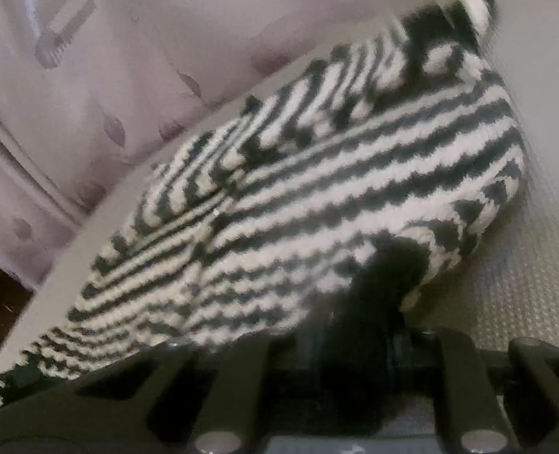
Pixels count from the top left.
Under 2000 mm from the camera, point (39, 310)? Yes.
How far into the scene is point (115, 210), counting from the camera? About 78.3 cm.
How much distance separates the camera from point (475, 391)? About 6.6 cm.
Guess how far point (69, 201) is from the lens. About 96.9 cm.
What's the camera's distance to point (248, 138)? About 40.8 cm.
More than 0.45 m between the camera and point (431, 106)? No.
